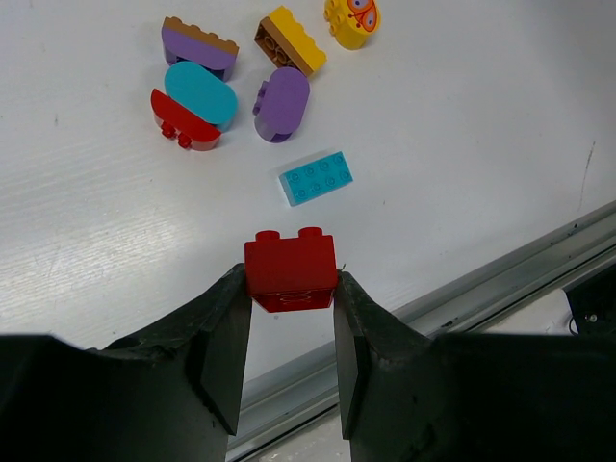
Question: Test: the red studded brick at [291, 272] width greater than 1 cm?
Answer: Yes.

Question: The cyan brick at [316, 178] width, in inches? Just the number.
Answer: 1.2

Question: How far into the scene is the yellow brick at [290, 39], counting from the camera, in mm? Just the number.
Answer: 341

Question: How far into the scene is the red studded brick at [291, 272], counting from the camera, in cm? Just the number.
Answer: 13.2

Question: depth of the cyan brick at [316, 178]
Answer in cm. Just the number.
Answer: 35.5

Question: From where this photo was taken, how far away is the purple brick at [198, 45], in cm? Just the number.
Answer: 31.6

